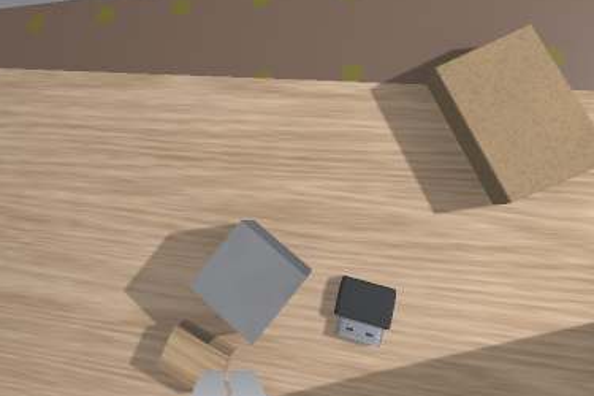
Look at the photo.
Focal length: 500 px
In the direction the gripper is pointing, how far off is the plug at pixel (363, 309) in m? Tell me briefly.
0.158m.
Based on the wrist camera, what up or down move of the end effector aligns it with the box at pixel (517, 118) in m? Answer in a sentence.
Go 0.024m up.
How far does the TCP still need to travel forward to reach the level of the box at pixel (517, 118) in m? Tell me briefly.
About 0.167m, forward only.
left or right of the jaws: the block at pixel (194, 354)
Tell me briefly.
Left, that's it.
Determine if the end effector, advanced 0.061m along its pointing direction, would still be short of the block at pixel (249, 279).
Yes
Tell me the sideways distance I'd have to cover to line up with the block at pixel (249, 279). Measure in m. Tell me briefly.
0.014m to the right, roughly.
